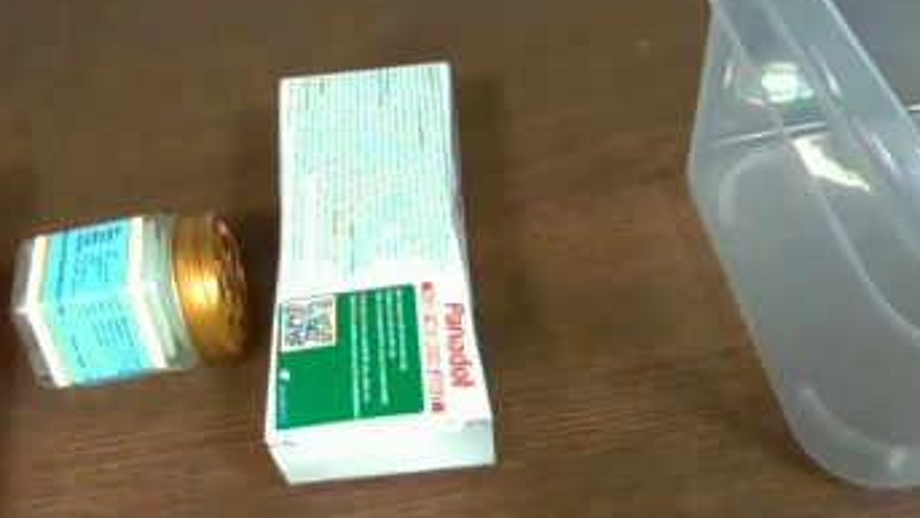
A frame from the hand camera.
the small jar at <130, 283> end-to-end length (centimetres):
5.6
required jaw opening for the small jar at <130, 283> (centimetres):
3.9
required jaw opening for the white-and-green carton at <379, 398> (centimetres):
4.8
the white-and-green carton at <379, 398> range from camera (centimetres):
19.8
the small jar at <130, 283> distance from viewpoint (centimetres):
21.2
